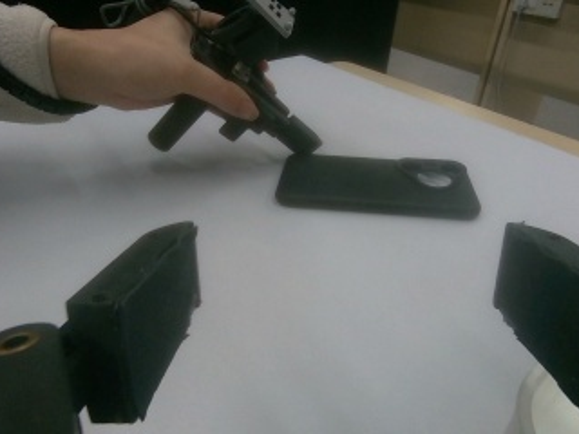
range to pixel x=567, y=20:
1339 mm.
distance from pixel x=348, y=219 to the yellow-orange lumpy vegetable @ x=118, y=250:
No yellow-orange lumpy vegetable in this image.
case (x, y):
x=377, y=185
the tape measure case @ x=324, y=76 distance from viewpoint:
Not in frame.
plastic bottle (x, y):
No plastic bottle visible.
